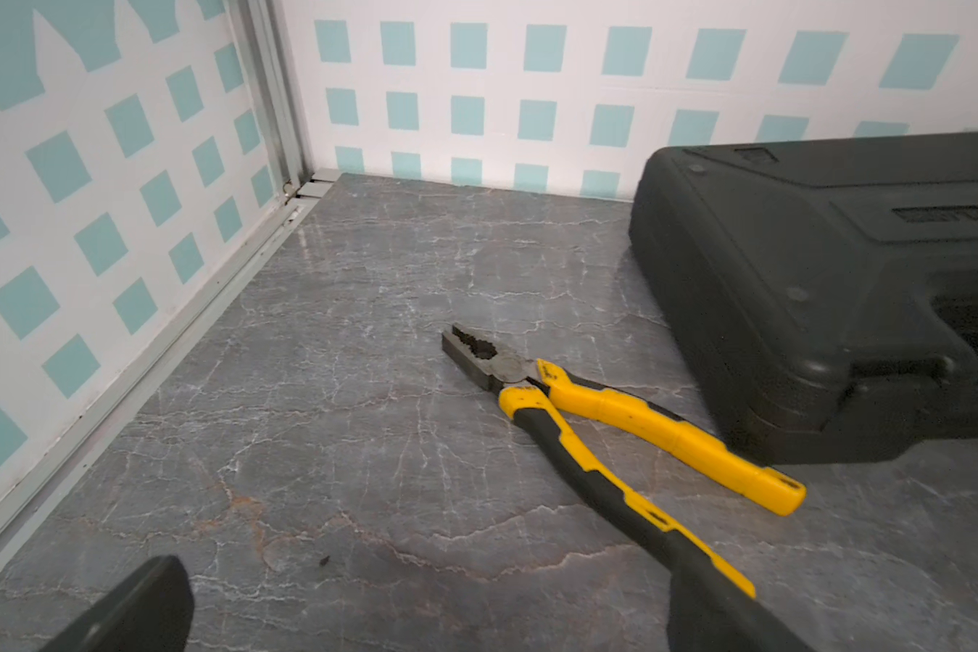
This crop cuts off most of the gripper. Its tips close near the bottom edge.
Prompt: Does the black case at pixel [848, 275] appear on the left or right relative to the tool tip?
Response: right

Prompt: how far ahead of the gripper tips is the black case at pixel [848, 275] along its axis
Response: around 13.3 centimeters

